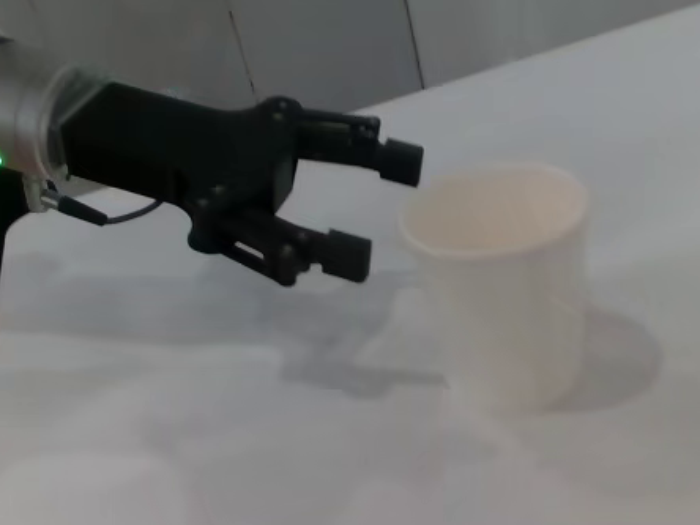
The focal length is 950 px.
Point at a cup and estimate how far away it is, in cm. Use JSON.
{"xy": [494, 232], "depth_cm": 39.9}
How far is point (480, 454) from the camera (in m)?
0.371
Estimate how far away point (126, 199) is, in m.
0.651
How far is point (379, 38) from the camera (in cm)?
208.1
